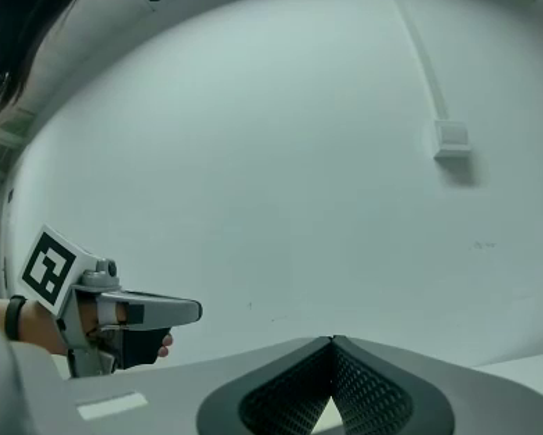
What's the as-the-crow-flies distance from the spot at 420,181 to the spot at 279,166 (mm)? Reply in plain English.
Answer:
The segment joining the spot at 420,181 and the spot at 279,166 has a length of 341 mm.
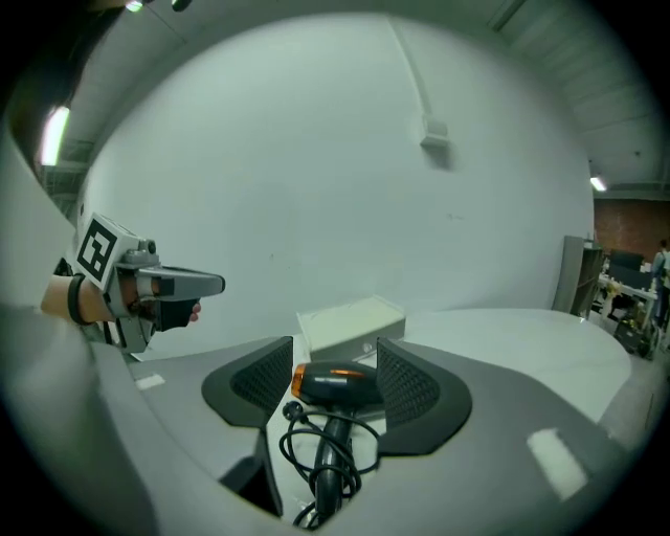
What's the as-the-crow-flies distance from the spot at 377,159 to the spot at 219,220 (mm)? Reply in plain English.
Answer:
The segment joining the spot at 377,159 and the spot at 219,220 has a length of 534 mm.
